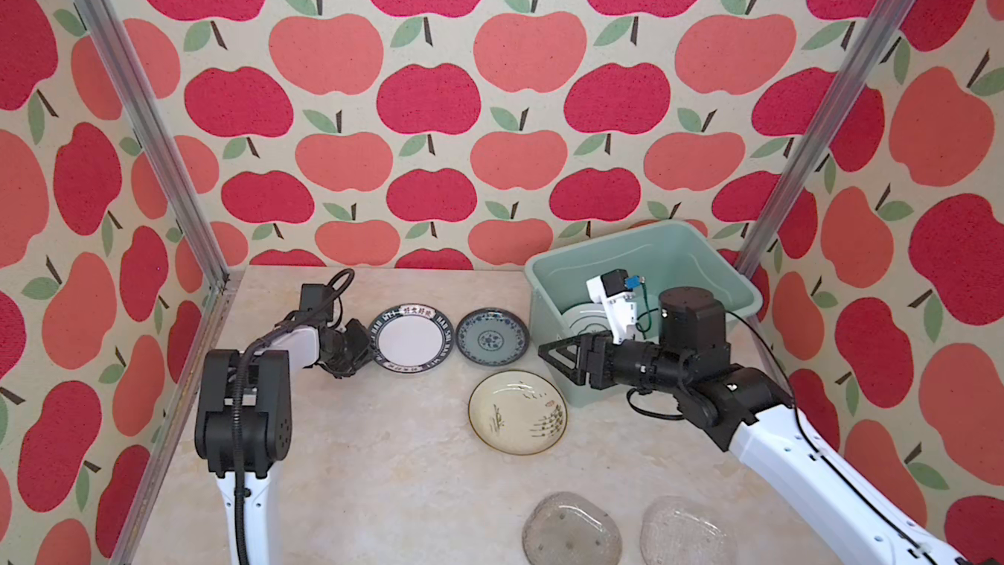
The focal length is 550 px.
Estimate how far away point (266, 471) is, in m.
0.602
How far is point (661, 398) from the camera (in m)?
1.032
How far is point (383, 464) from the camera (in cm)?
95.5
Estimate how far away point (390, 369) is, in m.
1.057
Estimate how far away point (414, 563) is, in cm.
84.6
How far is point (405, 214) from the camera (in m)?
1.151
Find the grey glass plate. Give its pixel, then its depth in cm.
(571, 542), 86.4 cm
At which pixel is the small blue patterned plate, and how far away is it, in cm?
(493, 337), 111.6 cm
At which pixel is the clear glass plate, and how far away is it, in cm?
(688, 545), 85.7 cm
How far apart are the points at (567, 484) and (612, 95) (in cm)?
68.6
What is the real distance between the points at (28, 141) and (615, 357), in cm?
80.5
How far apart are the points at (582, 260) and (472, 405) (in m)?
0.344
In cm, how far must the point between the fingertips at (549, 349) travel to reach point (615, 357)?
10.7
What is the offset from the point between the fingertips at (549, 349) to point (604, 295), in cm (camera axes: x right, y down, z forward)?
5.6, -7.0, -7.0
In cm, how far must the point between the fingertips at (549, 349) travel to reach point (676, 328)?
19.2
